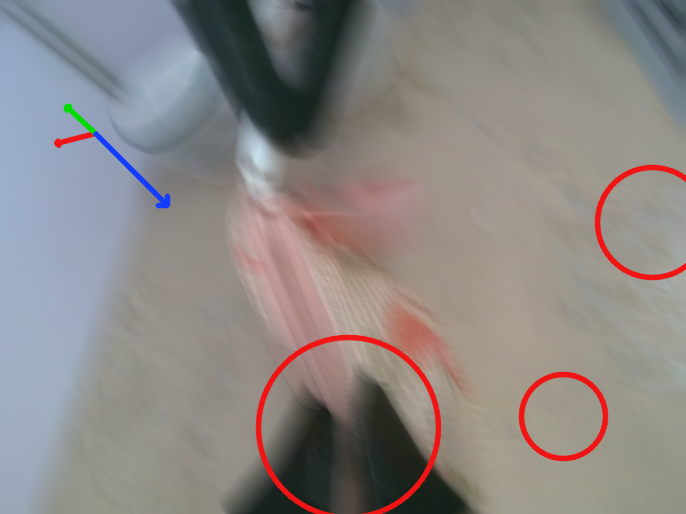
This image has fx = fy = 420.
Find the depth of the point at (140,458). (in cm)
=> 43
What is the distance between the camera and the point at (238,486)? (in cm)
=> 35
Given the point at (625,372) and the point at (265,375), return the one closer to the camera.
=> point at (625,372)
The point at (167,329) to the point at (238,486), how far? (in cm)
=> 23
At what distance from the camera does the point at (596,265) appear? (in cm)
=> 27
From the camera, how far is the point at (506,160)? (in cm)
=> 35
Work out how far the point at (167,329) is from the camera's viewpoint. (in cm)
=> 51
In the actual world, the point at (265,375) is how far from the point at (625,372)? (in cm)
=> 28
